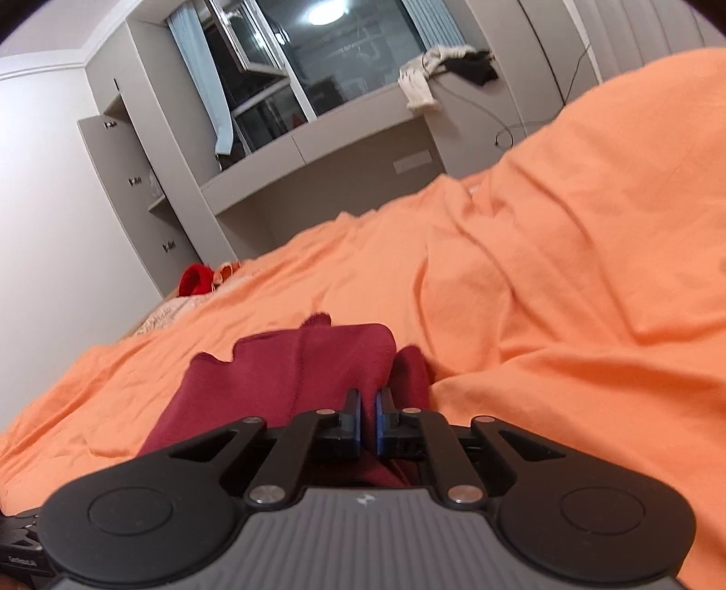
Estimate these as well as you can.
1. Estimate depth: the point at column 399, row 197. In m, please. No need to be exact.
Estimated at 2.17 meters.
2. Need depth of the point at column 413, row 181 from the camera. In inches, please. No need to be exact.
Looks like 83 inches.
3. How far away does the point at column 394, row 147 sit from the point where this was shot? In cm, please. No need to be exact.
Roughly 200 centimeters from the viewpoint.
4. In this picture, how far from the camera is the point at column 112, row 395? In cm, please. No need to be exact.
Its depth is about 53 centimeters.
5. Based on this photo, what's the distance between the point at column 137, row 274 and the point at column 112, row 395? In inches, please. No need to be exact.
I get 66 inches.
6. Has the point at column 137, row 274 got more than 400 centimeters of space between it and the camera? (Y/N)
N
